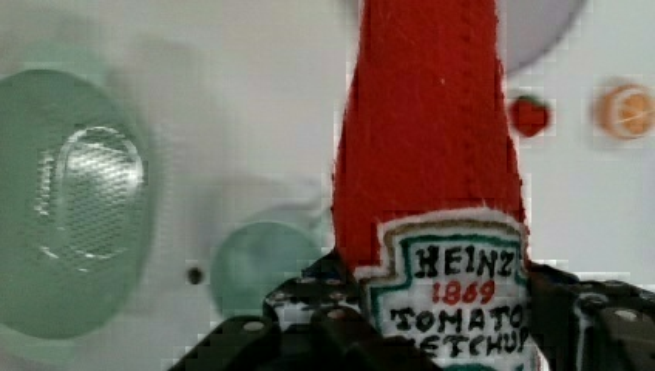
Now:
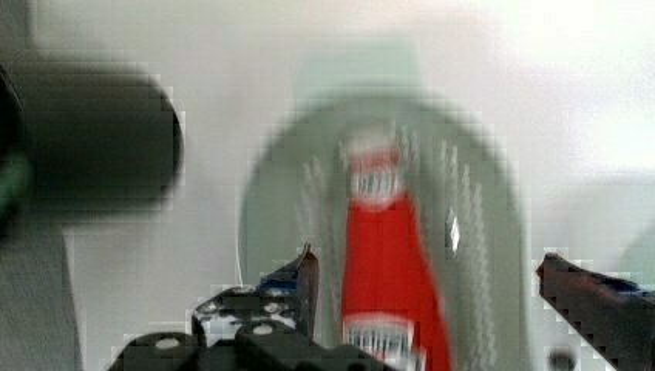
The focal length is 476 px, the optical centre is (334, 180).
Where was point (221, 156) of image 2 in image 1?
[547, 168]
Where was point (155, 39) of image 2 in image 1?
[531, 90]
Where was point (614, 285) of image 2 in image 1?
on the gripper
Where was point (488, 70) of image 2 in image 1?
out of view
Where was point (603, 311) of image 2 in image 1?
on the gripper
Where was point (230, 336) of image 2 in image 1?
on the gripper
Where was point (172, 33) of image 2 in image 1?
[542, 89]
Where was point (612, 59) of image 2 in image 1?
out of view
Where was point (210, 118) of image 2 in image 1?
[548, 143]
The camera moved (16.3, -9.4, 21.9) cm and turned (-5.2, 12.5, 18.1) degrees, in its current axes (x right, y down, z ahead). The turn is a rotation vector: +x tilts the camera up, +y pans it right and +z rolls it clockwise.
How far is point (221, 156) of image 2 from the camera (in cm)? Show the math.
In image 1: (547, 168)
Lens distortion: small
Without the rotation = (547, 168) rotated by (5.2, -12.5, -18.1) degrees = (415, 81)
Parallax in x = 415 - 221 = 194 px
Pixels from centre = 415 - 334 = 81 px
Depth = (focal length * move right - pixels from centre * move ahead) / parallax = (476 * 16.3 - 81 * 21.9) / 194 = (7758.8 - 1773.9) / 194 = 5984.9 / 194 = 30.8 cm
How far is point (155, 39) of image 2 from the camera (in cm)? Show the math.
In image 1: (531, 90)
Lens distortion: small
Without the rotation = (531, 90) rotated by (5.2, -12.5, -18.1) degrees = (380, 12)
Parallax in x = 380 - 155 = 225 px
Pixels from centre = 380 - 334 = 46 px
Depth = (focal length * move right - pixels from centre * move ahead) / parallax = (476 * 16.3 - 46 * 21.9) / 225 = (7758.8 - 1007.4) / 225 = 6751.4 / 225 = 30.0 cm
